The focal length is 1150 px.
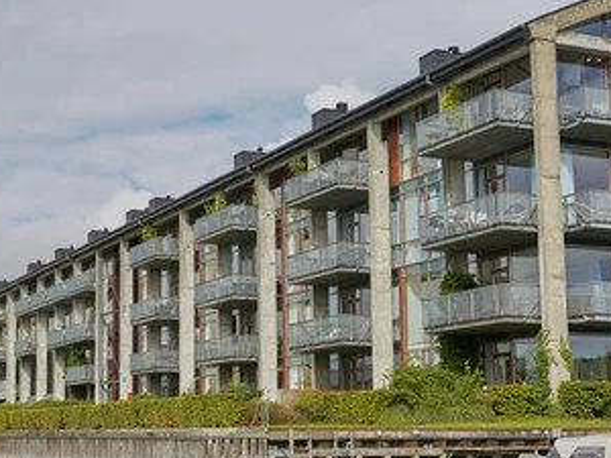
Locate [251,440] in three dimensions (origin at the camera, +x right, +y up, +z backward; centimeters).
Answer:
(-144, -568, -3073)

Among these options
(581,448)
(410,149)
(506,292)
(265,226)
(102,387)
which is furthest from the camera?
(102,387)

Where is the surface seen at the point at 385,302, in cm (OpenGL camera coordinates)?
(315, -290, -4590)

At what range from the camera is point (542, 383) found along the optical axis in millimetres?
37424

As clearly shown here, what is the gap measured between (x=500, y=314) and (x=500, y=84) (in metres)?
8.72

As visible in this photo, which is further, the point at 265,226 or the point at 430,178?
the point at 265,226

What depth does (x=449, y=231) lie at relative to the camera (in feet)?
133

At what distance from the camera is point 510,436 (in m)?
33.2

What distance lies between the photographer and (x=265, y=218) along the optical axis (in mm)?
55501

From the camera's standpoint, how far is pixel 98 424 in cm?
4500

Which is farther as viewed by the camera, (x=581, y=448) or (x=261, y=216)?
(x=261, y=216)

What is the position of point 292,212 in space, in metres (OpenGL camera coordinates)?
(-0.63, 0.75, -53.95)

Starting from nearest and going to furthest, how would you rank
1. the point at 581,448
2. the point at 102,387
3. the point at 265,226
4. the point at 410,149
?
the point at 581,448
the point at 410,149
the point at 265,226
the point at 102,387

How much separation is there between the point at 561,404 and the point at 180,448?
12.3m

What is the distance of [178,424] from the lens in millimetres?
38937

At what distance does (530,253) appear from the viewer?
40450 millimetres

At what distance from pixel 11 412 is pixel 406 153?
2456 cm

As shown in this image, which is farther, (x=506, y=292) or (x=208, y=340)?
(x=208, y=340)

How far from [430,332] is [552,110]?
8845 mm

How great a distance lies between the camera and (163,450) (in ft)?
110

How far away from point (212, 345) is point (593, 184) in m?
23.3

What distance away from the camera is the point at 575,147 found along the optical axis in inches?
1610

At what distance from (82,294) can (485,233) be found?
45.3m
